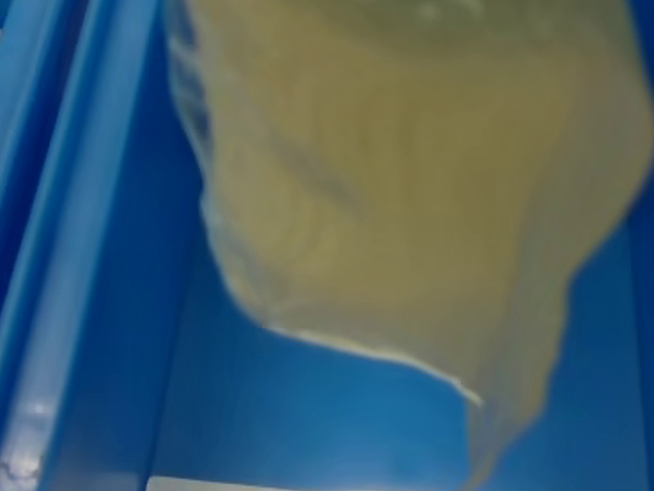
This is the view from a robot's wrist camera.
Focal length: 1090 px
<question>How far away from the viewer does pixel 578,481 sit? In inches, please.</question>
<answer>I'd say 12.1 inches.</answer>
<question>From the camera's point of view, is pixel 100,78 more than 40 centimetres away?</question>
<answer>no</answer>
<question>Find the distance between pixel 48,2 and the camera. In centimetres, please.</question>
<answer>The camera is 21.2 centimetres from pixel 48,2.</answer>
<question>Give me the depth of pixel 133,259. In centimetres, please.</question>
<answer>That's 22.9 centimetres.</answer>
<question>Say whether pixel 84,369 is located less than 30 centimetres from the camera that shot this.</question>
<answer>yes</answer>
